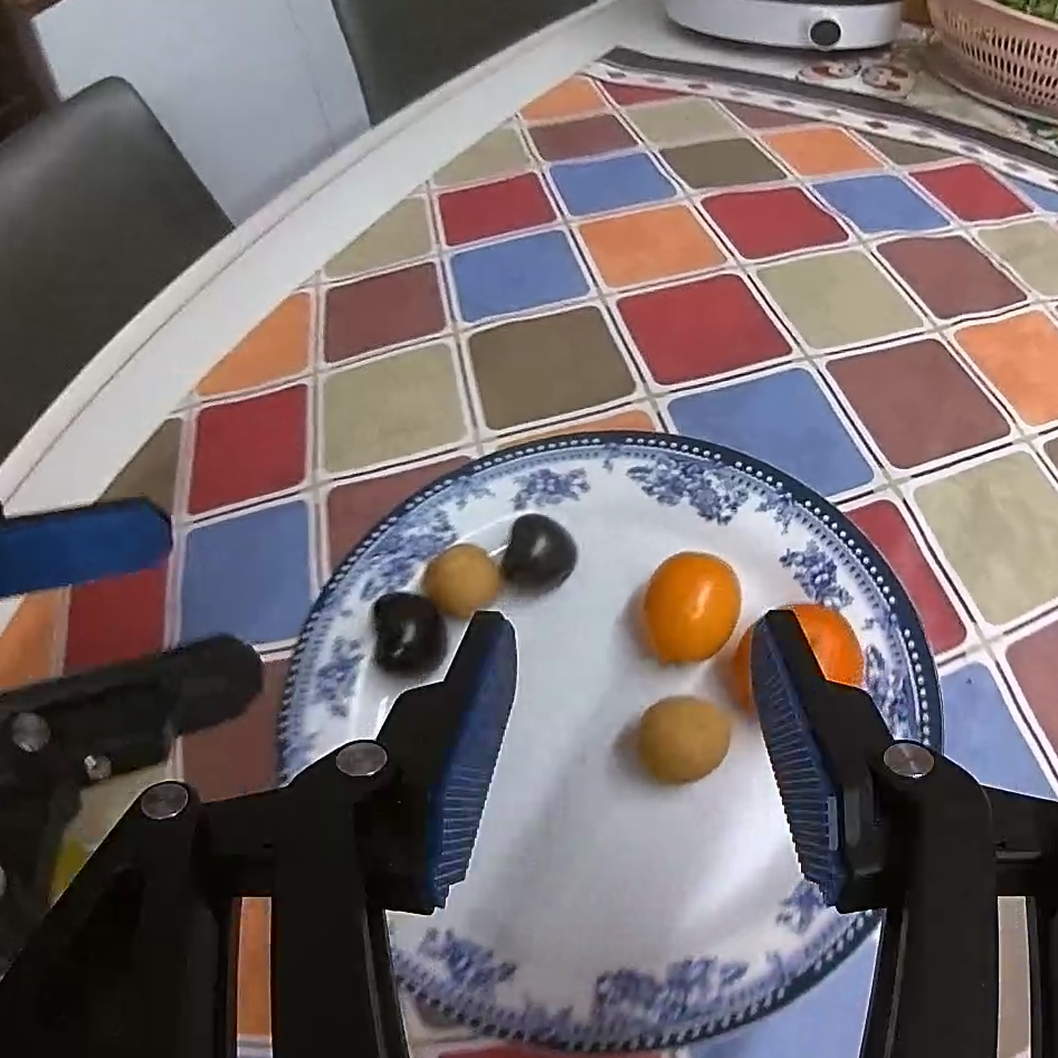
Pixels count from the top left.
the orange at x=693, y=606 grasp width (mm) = 32
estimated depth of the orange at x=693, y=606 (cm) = 21
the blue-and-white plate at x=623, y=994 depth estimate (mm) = 148
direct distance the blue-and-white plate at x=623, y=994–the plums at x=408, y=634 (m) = 0.13
